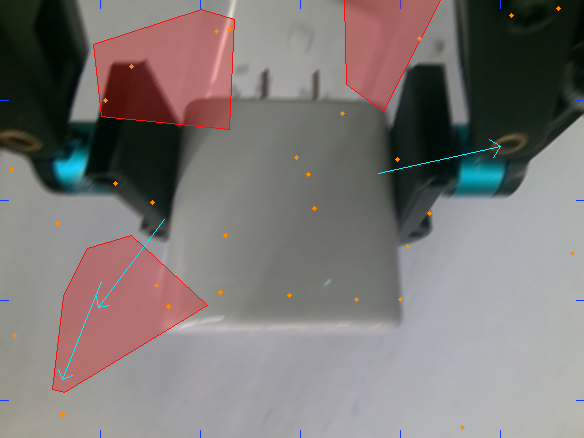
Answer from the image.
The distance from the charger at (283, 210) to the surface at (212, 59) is 20.4 centimetres.
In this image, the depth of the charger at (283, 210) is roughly 8.5 centimetres.
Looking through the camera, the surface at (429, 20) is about 24.0 centimetres away.
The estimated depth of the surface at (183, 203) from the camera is 8.7 centimetres.
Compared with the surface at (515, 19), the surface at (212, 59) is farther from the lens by 21.1 centimetres.
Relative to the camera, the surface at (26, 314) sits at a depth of 32.1 centimetres.
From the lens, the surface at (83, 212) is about 29.5 centimetres away.
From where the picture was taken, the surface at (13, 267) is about 31.1 centimetres away.
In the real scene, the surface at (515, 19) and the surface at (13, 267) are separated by 35.8 centimetres, point to point.
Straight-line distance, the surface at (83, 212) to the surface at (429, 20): 26.9 centimetres.
